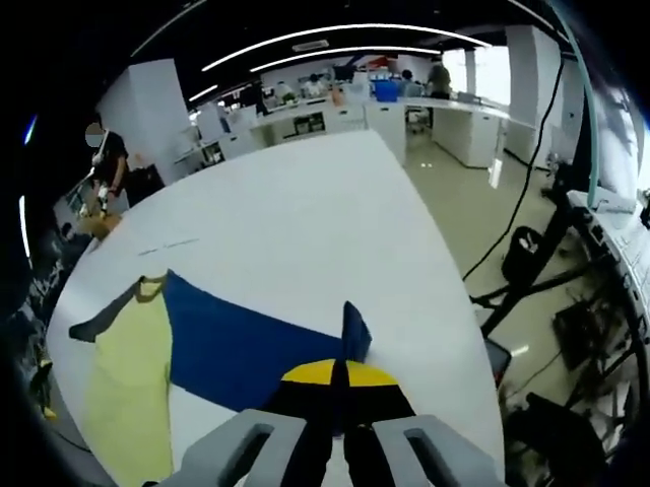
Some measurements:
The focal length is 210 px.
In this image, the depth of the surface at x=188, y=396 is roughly 6.8 inches.
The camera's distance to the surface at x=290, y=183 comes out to 19.2 inches.
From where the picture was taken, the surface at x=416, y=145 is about 101.0 inches away.
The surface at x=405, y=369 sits 7.0 inches from the camera.
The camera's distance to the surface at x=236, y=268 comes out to 12.2 inches.
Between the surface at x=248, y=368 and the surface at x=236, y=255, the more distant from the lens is the surface at x=236, y=255.
